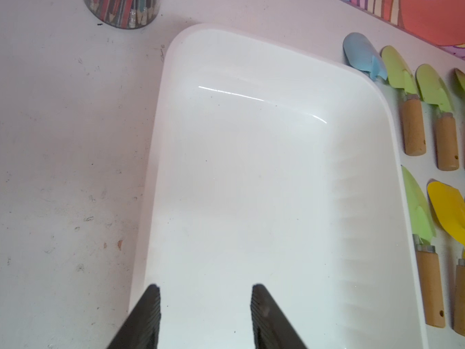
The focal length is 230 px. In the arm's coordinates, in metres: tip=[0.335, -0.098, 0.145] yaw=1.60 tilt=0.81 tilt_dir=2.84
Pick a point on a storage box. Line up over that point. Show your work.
Storage box: pixel (266, 180)
Where the gripper would land: (161, 268)
Offset right in the picture: about 0.111 m
Offset up in the picture: about 0.082 m
Picture right, in the arm's axes = (cos(yaw), sin(yaw)) = (cos(1.60), sin(1.60)) = (-0.029, 1.000)
Picture up, in the arm's axes = (-sin(yaw), cos(yaw)) = (-1.000, -0.029)
Move = offset right * picture right + offset up * picture up = 0.111 * (-0.029, 1.000) + 0.082 * (-1.000, -0.029) = (-0.085, 0.109) m
Goal = tip + move = (0.335, -0.098) + (-0.085, 0.109) = (0.250, 0.011) m
Distance to move = sqrt((-0.085)^2 + 0.109^2) = 0.138 m
Lined up before the move (within 0.02 m)? 0.138 >= 0.02, so no
